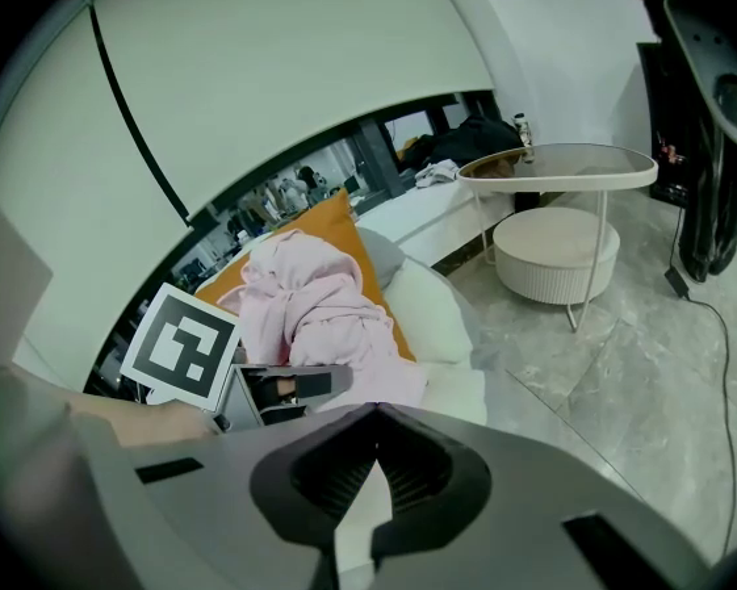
Question: Where in the image do you see the round white stool, and how far from the camera (in inches)?
Answer: (557, 251), 16.7 inches

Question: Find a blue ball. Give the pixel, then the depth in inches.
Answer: I can't answer that: there isn't a blue ball in the photo.

Question: Point to a cushion, then give the depth in inches.
Answer: (347, 217), 13.3 inches

Question: I want to know how far the point at (293, 226) is from the camera.
Answer: 12.9 inches

